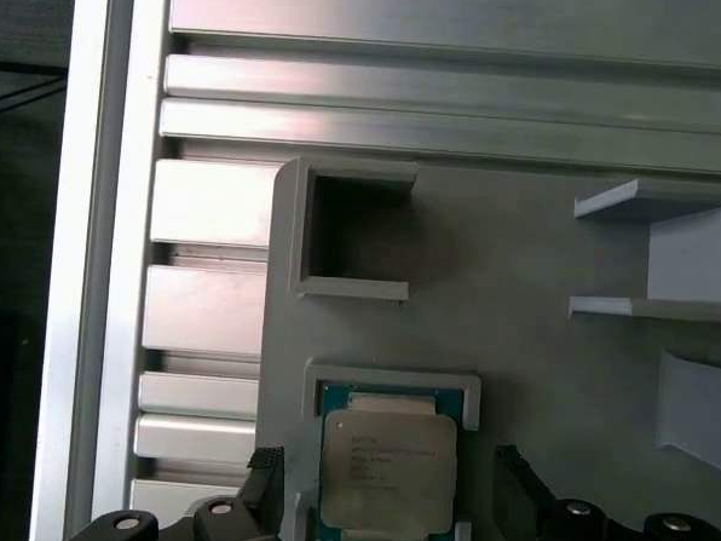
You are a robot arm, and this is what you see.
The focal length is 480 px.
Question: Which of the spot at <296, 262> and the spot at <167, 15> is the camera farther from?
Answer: The spot at <167, 15>.

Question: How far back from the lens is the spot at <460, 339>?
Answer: Approximately 0.169 meters.

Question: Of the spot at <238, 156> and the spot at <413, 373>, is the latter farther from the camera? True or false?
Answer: False.

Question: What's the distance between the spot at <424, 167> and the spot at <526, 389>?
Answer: Close to 0.086 meters.

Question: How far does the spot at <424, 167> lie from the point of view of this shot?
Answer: Somewhere near 0.172 meters.

